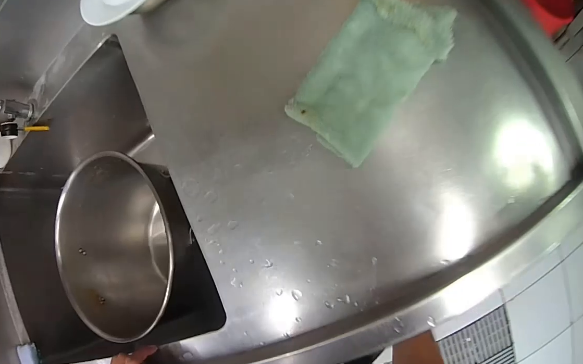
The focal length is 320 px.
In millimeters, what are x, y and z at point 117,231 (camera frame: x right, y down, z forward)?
(-437, 130, 720)

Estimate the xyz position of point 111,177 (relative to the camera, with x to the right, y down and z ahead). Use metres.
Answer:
(-0.451, -0.013, 0.719)

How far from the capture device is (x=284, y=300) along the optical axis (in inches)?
13.32

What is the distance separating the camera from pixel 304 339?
1.087ft

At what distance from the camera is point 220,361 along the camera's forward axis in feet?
1.168

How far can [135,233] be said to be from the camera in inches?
29.97

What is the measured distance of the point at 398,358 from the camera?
40.6 cm

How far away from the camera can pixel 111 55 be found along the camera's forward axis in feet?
1.622

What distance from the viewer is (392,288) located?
30.9cm

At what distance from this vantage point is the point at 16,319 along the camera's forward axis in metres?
0.533

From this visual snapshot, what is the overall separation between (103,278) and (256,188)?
0.542m

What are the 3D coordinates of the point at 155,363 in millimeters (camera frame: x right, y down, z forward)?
(-181, 267, 380)

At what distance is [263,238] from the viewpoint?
349 millimetres
